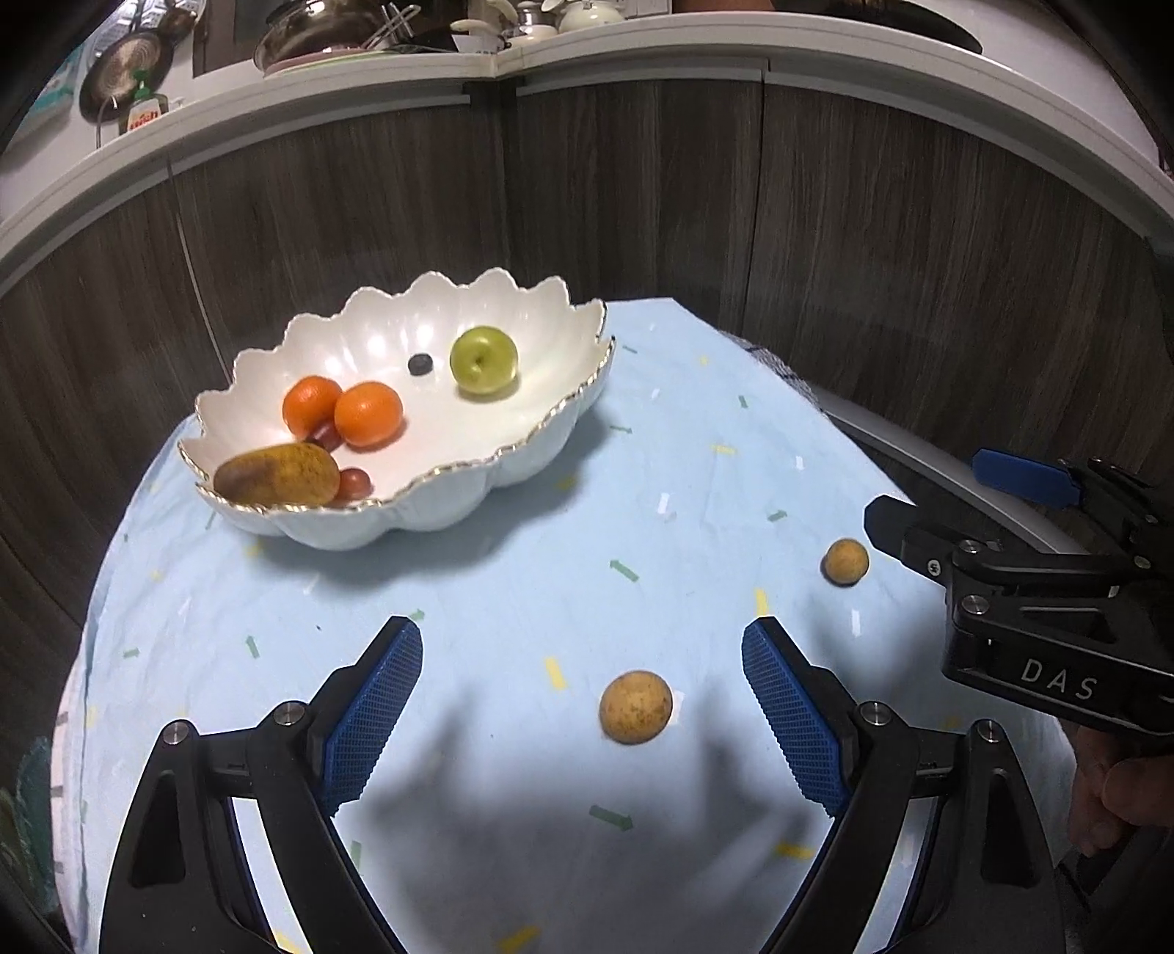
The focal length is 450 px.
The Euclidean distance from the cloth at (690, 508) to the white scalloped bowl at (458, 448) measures 14 cm.
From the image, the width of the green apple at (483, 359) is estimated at 5 cm.
